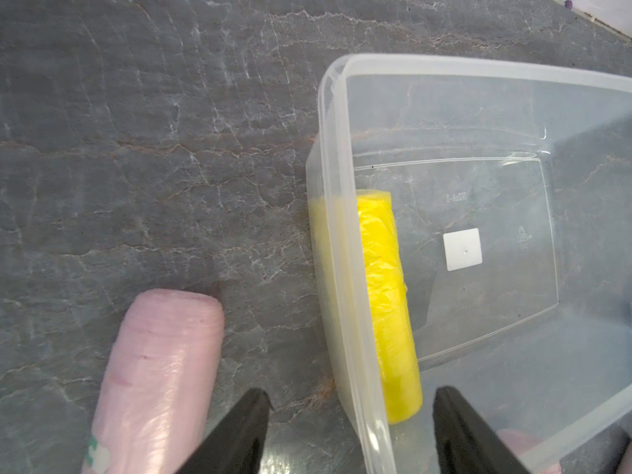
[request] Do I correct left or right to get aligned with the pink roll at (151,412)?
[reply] left
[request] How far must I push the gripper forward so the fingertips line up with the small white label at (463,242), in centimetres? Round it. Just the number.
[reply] 16
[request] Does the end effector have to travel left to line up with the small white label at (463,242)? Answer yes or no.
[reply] no
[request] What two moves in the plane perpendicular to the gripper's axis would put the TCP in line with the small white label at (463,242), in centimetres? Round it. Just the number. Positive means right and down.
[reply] [10, 2]
